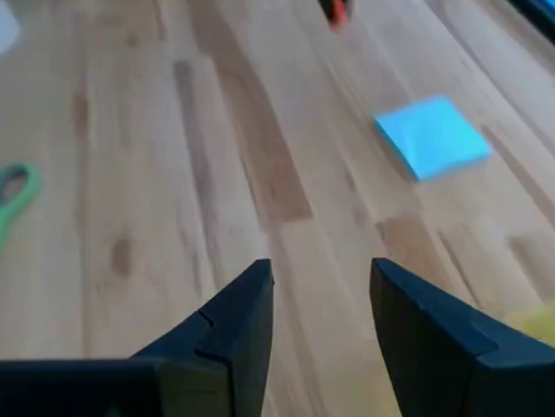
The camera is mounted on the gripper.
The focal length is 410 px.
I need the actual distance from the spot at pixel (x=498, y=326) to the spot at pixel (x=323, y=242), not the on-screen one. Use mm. Around 246 mm.
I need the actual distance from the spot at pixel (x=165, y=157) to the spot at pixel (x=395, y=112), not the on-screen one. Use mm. Around 218 mm.
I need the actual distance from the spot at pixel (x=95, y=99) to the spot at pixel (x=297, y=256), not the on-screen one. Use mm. Around 269 mm.
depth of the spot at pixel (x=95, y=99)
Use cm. The depth is 41.1 cm.
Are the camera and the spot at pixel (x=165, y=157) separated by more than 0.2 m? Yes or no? Yes.
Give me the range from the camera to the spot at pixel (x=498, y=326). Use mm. Somewhere near 66 mm.
